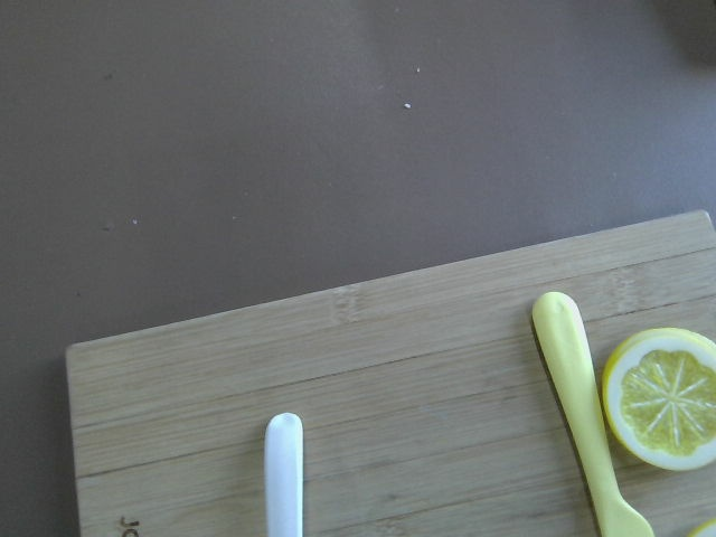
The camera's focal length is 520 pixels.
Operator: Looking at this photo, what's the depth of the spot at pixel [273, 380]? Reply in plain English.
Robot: Somewhere near 0.249 m.
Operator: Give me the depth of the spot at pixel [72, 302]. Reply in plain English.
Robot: Roughly 0.277 m from the viewpoint.
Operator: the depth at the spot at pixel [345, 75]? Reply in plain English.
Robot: Roughly 0.302 m from the viewpoint.
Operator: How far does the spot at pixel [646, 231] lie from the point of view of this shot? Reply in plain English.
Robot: I'd estimate 0.256 m.
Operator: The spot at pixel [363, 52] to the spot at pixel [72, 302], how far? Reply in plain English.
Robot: 0.215 m
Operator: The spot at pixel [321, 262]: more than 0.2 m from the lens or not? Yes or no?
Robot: yes
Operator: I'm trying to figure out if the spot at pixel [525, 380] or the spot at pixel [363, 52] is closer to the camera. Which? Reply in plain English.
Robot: The spot at pixel [525, 380] is the nearer one.
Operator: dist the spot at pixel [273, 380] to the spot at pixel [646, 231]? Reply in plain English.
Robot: 0.198 m or so.
